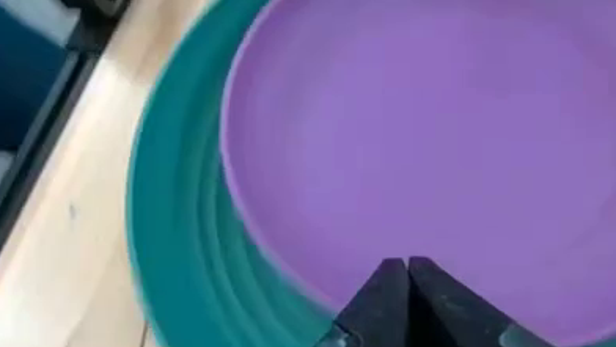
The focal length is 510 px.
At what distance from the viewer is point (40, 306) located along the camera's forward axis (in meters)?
0.23

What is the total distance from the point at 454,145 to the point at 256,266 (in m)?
0.10

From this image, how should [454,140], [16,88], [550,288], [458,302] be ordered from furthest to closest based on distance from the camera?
[16,88] > [454,140] > [550,288] > [458,302]

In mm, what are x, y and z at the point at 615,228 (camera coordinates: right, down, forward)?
(115, 20, 179)

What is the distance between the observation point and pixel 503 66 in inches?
8.83

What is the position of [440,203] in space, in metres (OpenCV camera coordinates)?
(0.054, 0.012, 0.203)

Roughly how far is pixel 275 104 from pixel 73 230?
11.1 centimetres

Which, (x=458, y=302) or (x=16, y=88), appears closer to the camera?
(x=458, y=302)

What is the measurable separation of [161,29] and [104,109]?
2.14 inches

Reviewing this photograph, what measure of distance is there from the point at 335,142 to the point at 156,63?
116 mm

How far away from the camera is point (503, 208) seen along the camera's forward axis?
0.20m

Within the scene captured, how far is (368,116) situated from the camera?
0.740 ft

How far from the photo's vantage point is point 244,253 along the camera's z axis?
207mm

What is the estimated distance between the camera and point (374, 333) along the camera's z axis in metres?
0.07

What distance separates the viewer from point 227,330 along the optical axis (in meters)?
0.19

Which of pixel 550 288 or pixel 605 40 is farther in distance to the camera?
pixel 605 40

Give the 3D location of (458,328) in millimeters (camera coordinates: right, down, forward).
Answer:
(22, 22, 71)

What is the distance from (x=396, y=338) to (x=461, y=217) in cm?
14.0

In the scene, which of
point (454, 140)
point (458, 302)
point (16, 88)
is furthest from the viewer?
point (16, 88)

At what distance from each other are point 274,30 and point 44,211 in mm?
137

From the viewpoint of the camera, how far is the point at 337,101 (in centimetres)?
22.9

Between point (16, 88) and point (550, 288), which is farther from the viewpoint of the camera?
point (16, 88)

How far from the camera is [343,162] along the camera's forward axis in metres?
0.22
